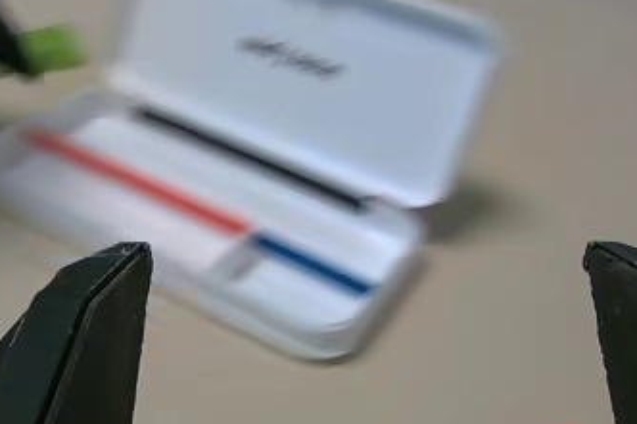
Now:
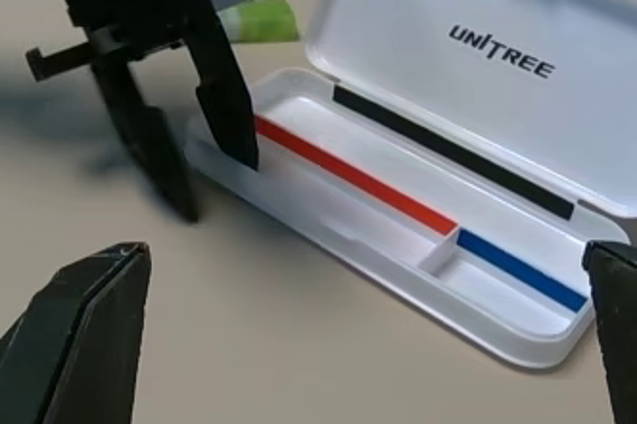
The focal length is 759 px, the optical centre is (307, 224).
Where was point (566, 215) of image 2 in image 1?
[358, 211]
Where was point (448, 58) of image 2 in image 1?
[241, 67]
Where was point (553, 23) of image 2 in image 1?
[331, 28]
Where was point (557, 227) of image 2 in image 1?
[353, 221]
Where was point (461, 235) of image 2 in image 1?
[260, 236]
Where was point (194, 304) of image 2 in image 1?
out of view
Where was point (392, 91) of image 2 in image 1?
[187, 103]
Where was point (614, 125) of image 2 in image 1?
[395, 120]
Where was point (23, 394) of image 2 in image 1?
on the gripper
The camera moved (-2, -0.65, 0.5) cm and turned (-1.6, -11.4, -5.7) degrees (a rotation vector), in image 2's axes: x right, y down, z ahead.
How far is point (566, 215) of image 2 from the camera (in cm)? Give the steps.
Match in image 1: (358, 211)
Lens distortion: small
Corrected for the turn = (358, 211) rotated by (1.6, 11.4, 5.7) degrees = (516, 202)
Parallax in x = 516 - 566 = -50 px
Pixels from centre = 516 - 307 = 209 px
Depth = (focal length * move right - pixels from centre * move ahead) / parallax = (759 * (-2) - 209 * 0.5) / (-50) = (-1518 - 104.5) / (-50) = -1622.5 / (-50) = 32.5 cm
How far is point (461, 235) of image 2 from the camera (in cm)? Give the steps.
Match in image 1: (260, 236)
Lens distortion: small
Corrected for the turn = (260, 236) rotated by (1.6, 11.4, 5.7) degrees = (412, 218)
Parallax in x = 412 - 461 = -49 px
Pixels from centre = 412 - 307 = 105 px
Depth = (focal length * move right - pixels from centre * move ahead) / parallax = (759 * (-2) - 105 * 0.5) / (-49) = (-1518 - 52.5) / (-49) = -1570.5 / (-49) = 32.1 cm
